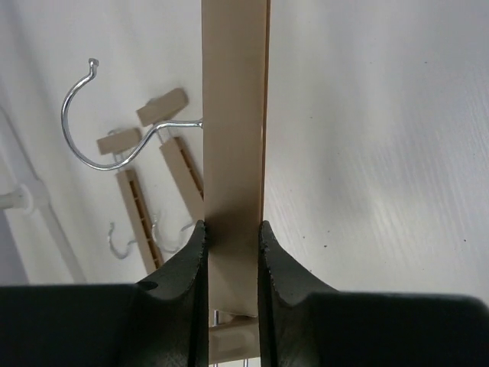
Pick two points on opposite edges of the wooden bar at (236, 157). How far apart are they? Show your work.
Real size ≈ 2.7 cm
Opposite edges: (204, 157), (263, 157)
Size in pixels = 263 - 204 = 59 px
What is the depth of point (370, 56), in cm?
22.6
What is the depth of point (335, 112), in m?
0.25
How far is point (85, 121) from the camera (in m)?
0.42
